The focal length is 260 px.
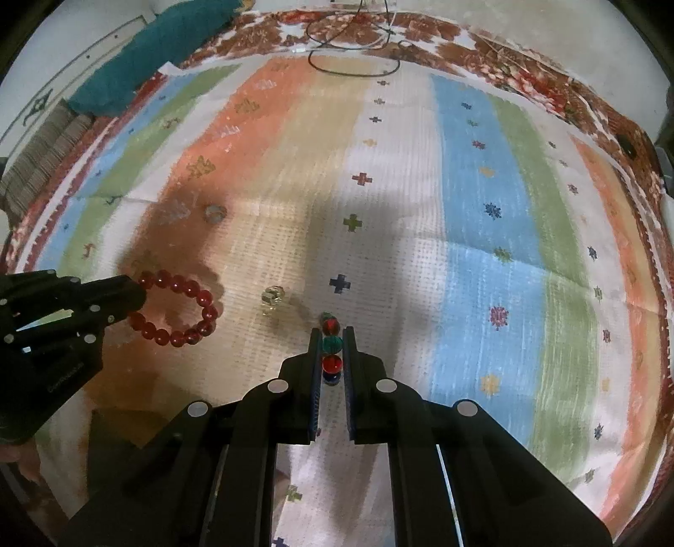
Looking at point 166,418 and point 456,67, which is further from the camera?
point 456,67

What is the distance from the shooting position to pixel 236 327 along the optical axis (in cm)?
19.2

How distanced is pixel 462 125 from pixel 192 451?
0.414m

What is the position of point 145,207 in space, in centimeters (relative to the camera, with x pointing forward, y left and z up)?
(23.7, 22.4, 8.1)

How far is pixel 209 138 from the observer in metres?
0.280

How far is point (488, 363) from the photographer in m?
0.175

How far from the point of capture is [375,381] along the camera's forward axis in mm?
84

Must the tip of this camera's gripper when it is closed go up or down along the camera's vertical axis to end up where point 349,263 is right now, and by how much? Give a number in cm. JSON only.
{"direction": "up", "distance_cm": 4.7}

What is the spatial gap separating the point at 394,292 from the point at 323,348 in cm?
9.7

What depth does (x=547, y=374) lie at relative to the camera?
166mm

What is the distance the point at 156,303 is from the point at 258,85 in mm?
371

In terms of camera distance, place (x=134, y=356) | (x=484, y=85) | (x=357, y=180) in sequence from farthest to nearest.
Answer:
(x=484, y=85)
(x=357, y=180)
(x=134, y=356)

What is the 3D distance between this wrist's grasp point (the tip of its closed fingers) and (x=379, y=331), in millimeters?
67

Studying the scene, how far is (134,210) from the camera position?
23.7cm

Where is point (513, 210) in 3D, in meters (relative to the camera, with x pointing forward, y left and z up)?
(0.233, -0.198, 0.073)

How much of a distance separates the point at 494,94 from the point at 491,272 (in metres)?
0.429

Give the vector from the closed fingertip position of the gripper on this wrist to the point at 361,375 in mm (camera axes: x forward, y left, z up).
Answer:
(-43, -8, 1)

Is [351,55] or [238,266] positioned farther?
[351,55]

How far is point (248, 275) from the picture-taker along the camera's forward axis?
20.8 centimetres

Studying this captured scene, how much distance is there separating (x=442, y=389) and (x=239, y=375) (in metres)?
0.154

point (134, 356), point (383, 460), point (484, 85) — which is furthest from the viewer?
point (484, 85)

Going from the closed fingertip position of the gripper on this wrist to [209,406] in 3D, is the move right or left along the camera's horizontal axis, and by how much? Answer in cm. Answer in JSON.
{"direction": "left", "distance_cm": 3.9}

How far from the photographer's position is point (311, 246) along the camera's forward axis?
21.8cm

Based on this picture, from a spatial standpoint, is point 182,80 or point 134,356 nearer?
point 134,356

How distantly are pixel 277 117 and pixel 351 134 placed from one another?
106mm

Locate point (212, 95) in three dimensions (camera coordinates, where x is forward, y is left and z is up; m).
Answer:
(0.331, 0.215, 0.312)

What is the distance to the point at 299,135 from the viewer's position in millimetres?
275
